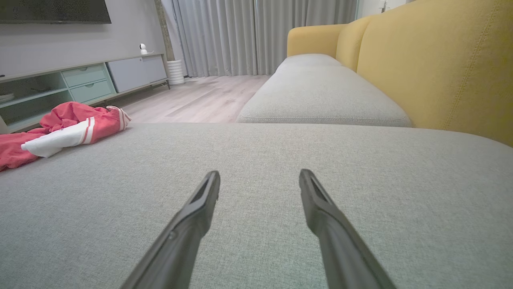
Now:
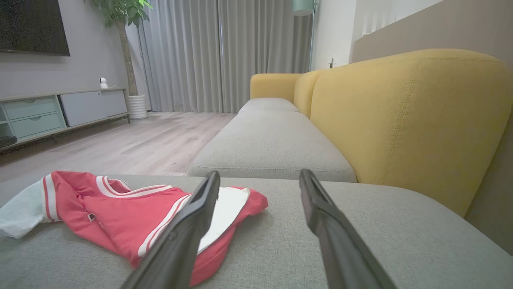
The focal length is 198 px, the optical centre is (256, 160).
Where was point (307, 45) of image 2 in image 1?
out of view
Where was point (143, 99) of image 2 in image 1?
[179, 64]
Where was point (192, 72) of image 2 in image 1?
[226, 31]
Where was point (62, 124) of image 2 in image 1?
[112, 90]
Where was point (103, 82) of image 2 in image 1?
[142, 48]
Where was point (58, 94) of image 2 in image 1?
[106, 62]
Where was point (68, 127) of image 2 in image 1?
[117, 93]
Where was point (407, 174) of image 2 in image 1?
[475, 120]
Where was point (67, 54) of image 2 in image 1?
[108, 22]
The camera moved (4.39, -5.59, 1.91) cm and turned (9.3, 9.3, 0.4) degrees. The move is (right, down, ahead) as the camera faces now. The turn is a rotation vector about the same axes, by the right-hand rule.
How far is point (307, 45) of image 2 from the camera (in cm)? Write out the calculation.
Same point in image 1: out of view, so can't triangulate
Depth ≈ 328.9 cm
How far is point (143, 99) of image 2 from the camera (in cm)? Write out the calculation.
Same point in image 1: (179, 64)
Lens distortion: small
Corrected for the turn = (179, 64) rotated by (-9.3, -9.3, -0.4) degrees = (145, 96)
Shift in y = 96 - 99 = -3 px, too small to triangulate
Depth ≈ 309.7 cm
